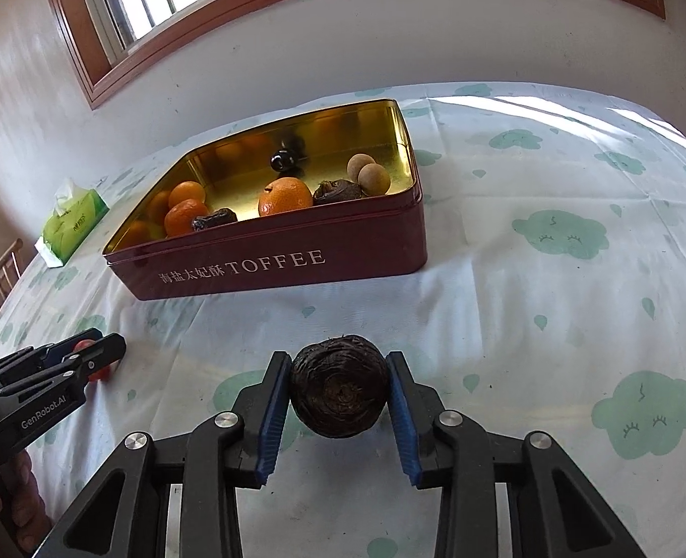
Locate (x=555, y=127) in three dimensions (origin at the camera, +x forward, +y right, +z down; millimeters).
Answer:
(260, 242, -171)

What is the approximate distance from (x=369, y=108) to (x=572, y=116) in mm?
277

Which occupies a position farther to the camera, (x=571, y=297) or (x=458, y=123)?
(x=458, y=123)

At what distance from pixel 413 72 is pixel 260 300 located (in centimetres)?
55.5

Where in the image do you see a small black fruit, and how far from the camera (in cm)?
(284, 160), 28.2 cm

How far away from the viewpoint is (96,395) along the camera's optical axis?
160mm

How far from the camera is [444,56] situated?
45.8 centimetres

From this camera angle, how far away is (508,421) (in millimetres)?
104

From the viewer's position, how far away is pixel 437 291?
0.516 ft

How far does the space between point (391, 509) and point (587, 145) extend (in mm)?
355

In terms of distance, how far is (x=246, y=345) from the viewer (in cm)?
16.4

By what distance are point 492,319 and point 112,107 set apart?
1.058 meters

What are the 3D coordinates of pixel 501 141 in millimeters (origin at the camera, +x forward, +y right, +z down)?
(254, 155, -135)

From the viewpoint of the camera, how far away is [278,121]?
0.279 m

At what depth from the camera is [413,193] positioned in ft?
0.463

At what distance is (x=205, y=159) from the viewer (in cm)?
30.8

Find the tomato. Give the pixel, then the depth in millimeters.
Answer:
[96, 374], 157 millimeters

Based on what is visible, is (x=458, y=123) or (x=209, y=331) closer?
(x=209, y=331)
